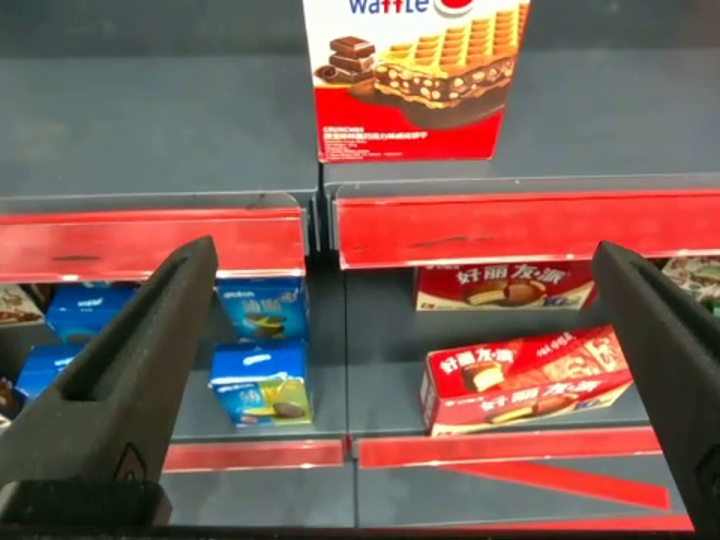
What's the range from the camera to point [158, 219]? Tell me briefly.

The range from the camera to point [158, 219] is 27.2 cm.

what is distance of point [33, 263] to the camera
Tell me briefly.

The picture puts point [33, 263] at a depth of 28.5 cm.

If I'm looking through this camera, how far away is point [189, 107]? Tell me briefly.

The distance from the camera to point [189, 107] is 31.8 cm.

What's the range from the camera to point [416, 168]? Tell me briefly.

Measured from the camera, point [416, 168] is 27.9 cm away.

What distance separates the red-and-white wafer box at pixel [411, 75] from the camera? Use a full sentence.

The red-and-white wafer box at pixel [411, 75] sits 23.7 cm from the camera.

